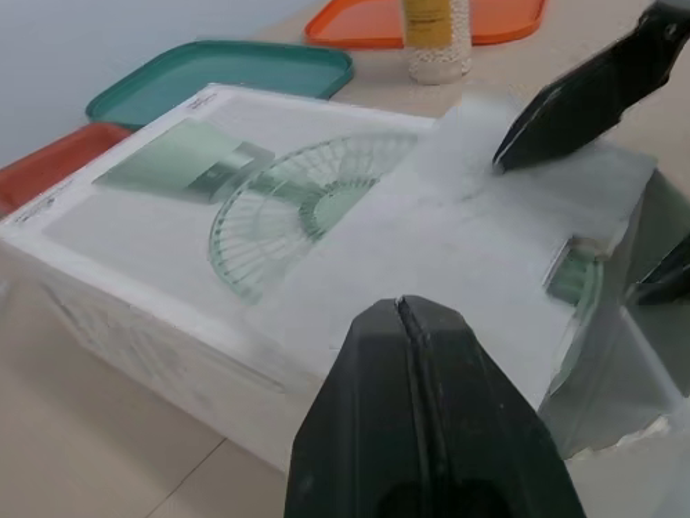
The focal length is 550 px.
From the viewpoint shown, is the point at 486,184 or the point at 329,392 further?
the point at 486,184

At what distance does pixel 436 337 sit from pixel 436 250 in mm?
101

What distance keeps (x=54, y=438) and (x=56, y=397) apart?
0.027m

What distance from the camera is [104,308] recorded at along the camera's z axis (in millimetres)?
215

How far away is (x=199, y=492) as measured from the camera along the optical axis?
0.231 m

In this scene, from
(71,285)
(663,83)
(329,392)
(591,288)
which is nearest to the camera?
(329,392)

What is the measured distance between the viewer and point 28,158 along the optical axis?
1.578 feet

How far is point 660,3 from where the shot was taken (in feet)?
0.538

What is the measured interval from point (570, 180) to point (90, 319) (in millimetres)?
206

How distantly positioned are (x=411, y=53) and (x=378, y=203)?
1.011 ft

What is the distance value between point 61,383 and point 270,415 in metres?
0.177

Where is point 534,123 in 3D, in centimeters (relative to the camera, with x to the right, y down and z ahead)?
(6.6, -4.7, 18.7)

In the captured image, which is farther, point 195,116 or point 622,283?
point 195,116

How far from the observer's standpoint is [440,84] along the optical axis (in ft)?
1.513

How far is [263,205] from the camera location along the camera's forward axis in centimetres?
21.7

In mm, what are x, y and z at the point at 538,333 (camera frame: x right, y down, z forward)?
(52, 20, 143)

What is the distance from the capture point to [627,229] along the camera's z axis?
16.6 cm

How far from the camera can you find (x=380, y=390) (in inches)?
2.59

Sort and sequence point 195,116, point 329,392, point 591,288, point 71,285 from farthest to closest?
point 195,116 > point 71,285 > point 591,288 > point 329,392

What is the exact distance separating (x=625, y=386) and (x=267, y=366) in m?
0.107

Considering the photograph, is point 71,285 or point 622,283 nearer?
point 622,283

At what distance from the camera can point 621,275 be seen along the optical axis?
15.7 centimetres

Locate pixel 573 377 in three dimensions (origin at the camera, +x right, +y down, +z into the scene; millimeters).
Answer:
(64, 33, 148)
